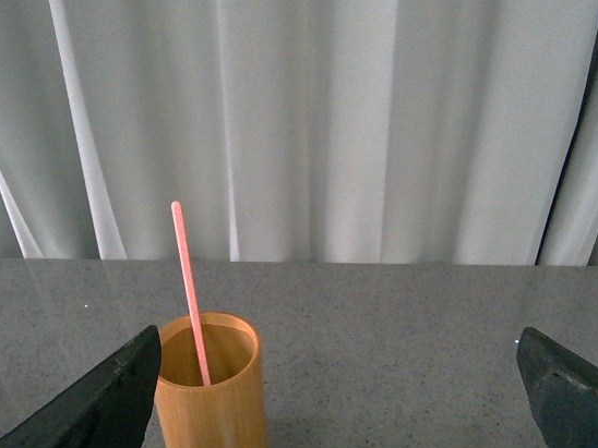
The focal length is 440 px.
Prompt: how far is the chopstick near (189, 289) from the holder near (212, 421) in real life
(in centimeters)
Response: Approx. 9.9 cm

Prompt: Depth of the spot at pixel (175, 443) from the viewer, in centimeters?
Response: Approx. 30.4 cm

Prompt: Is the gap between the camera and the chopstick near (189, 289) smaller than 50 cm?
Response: Yes

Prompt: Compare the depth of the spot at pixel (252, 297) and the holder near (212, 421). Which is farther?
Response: The spot at pixel (252, 297)

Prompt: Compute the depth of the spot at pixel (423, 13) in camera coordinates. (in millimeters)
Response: Approx. 491 mm

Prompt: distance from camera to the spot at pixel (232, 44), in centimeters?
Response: Approx. 50.2 cm

